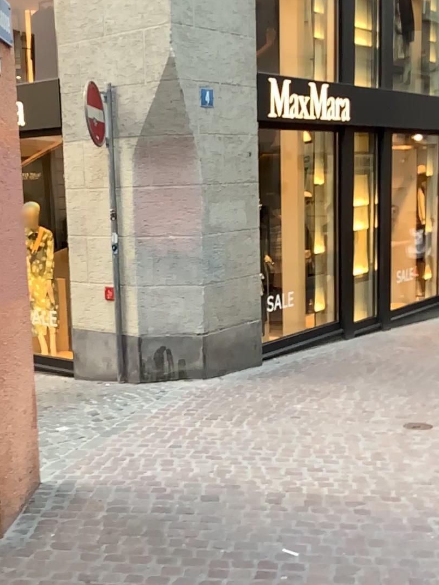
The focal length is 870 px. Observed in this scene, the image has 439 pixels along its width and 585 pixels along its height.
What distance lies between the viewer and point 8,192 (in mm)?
4076

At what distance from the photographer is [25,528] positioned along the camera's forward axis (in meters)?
3.95

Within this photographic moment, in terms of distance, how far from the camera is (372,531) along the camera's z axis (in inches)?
156

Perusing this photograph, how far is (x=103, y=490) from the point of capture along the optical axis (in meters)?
4.56

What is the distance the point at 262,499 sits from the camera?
4.43 m
